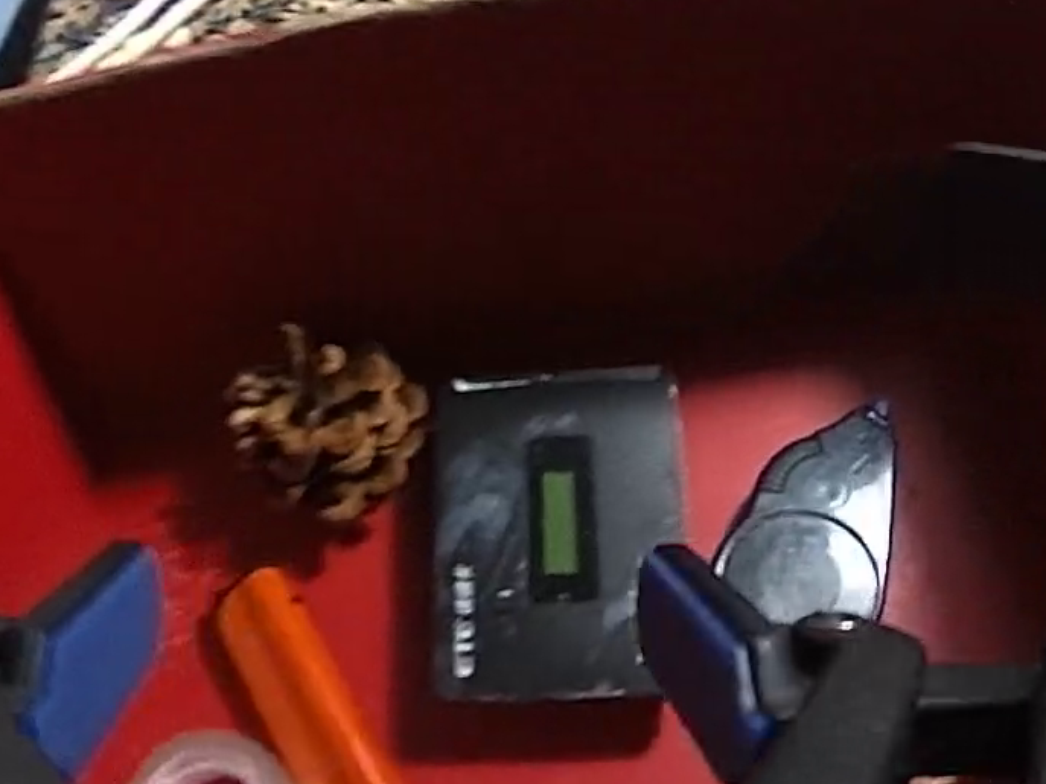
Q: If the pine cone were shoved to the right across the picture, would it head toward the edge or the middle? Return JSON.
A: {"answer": "the middle"}
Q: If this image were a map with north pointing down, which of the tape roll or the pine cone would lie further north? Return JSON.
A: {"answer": "the tape roll"}
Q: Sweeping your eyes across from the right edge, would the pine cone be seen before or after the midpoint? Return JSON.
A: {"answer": "after"}
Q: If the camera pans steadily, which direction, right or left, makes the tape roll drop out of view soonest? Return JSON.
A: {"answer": "right"}
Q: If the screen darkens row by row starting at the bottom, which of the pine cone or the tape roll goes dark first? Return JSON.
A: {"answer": "the tape roll"}
